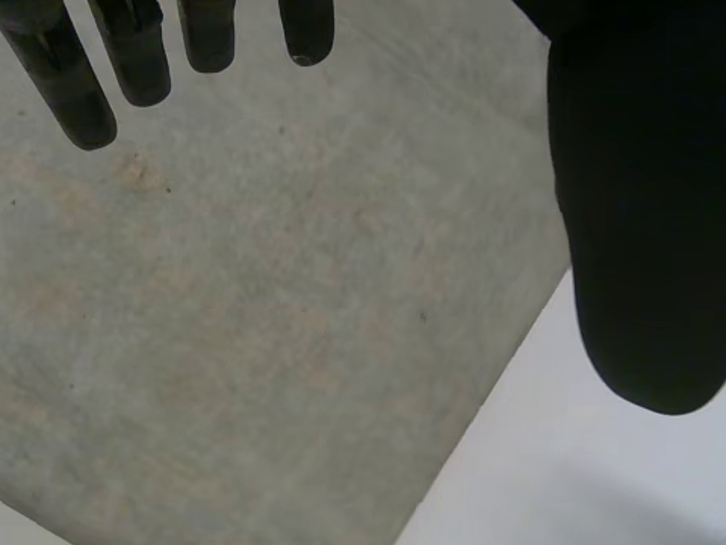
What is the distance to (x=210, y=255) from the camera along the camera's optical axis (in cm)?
55.9

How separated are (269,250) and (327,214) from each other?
6.6cm

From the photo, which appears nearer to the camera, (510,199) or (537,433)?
(537,433)

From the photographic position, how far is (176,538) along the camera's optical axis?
548mm

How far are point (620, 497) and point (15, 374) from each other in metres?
0.505

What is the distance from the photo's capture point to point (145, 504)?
54.4cm

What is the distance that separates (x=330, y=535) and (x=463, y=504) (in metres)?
0.144

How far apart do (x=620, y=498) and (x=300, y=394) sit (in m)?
0.301

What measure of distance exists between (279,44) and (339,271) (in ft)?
0.746

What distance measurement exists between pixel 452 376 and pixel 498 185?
19.9 centimetres

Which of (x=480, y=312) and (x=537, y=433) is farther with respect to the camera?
(x=480, y=312)

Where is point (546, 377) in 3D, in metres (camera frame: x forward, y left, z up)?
(0.528, -0.161, -0.093)

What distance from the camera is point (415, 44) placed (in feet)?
1.973

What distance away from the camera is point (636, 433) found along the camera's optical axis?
0.388 metres

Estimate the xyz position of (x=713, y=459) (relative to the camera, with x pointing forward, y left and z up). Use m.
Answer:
(0.327, -0.189, -0.101)

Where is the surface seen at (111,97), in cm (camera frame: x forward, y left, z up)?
(54.6, 23.6, 16.4)

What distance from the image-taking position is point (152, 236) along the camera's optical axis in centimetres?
54.9

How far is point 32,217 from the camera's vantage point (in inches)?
20.85

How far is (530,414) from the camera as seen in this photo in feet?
1.690

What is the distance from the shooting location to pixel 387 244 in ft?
1.941
